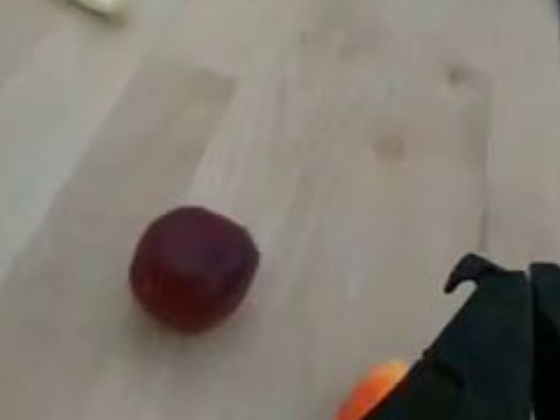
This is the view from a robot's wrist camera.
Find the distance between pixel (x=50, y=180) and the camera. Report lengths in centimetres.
about 34.7 cm
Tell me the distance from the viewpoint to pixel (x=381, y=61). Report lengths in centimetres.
about 44.0 cm
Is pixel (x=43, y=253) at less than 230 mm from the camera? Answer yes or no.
no
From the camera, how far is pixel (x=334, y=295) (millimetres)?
about 333 mm
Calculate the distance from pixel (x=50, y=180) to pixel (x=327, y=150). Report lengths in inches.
about 5.0 in
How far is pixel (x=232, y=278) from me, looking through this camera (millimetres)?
about 289 mm
